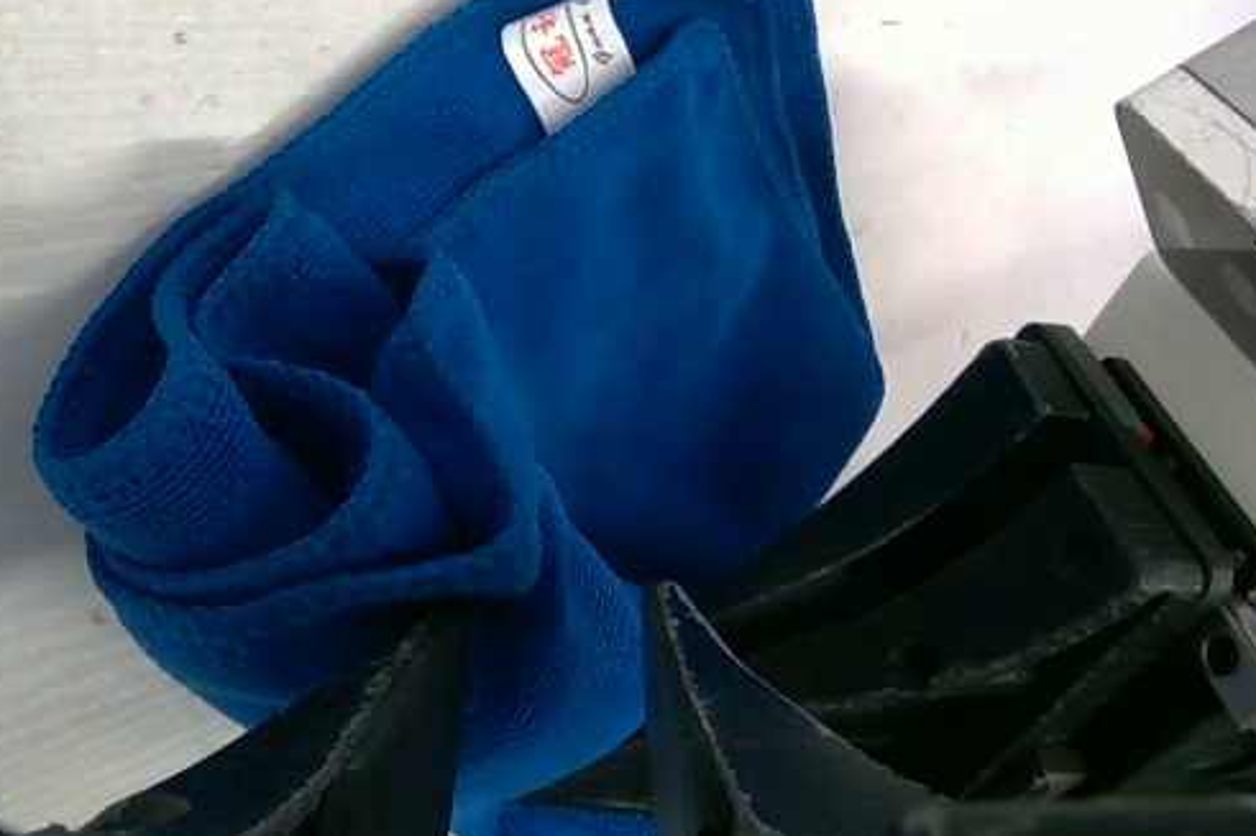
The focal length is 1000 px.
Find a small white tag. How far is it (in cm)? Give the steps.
Location: (564, 52)
Opposite edges: (557, 6), (600, 93)
Apparent size = √((600 - 557)² + (93 - 6)²) = 97 px
Real size ≈ 1.7 cm
Distance = focal length × real size / apparent size = 1000 × 1.7 / 97 = 17.5 cm
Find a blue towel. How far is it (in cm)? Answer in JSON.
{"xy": [418, 397], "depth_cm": 14.4}
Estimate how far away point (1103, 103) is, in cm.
40.5
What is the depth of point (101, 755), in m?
0.176
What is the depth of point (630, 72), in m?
0.193
